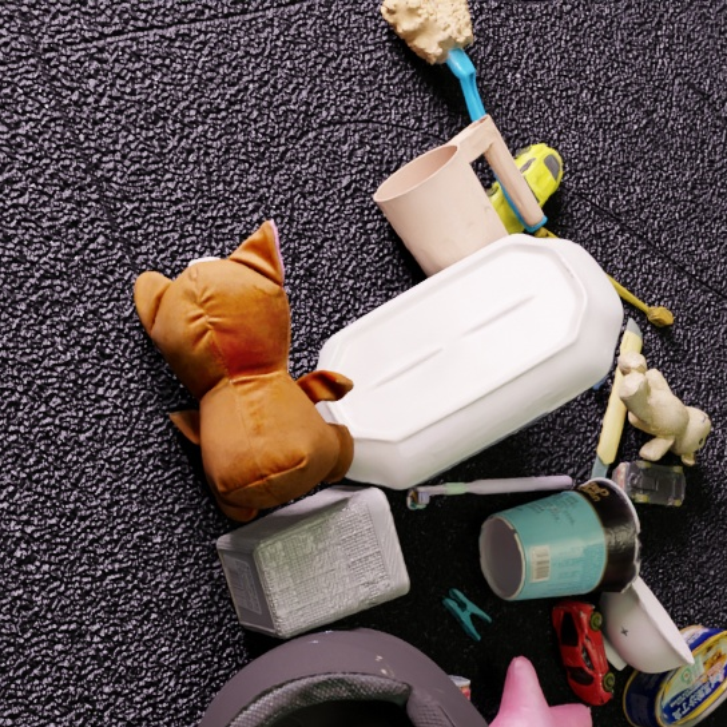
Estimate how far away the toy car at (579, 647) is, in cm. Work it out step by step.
Edge pixels: (571, 600), (596, 706)
Physical span ≈ 10.4 cm
Apparent span = √((596 - 571)² + (706 - 600)²) = 109 px
Focal length ≈ 1230 px
Distance = focal length · physical span / apparent span = 1230 · 10.4 / 109 = 117.4 cm
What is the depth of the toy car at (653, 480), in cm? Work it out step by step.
Edge pixels: (611, 478), (686, 486)
Physical span ≈ 7.6 cm
Apparent span = √((686 - 611)² + (486 - 478)²) = 75 px
Distance = focal length · physical span / apparent span = 1230 · 7.6 / 75 = 124.6 cm
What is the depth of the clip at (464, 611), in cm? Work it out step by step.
Edge pixels: (442, 602), (482, 637)
Physical span ≈ 4.7 cm
Apparent span = √((482 - 442)² + (637 - 602)²) = 53 px
Distance = focal length · physical span / apparent span = 1230 · 4.7 / 53 = 109.1 cm
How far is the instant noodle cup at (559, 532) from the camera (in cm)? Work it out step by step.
Edge pixels: (478, 542), (640, 541)
Physical span ≈ 14.7 cm
Apparent span = √((640 - 478)² + (542 - 541)²) = 162 px
Distance = focal length · physical span / apparent span = 1230 · 14.7 / 162 = 111.6 cm
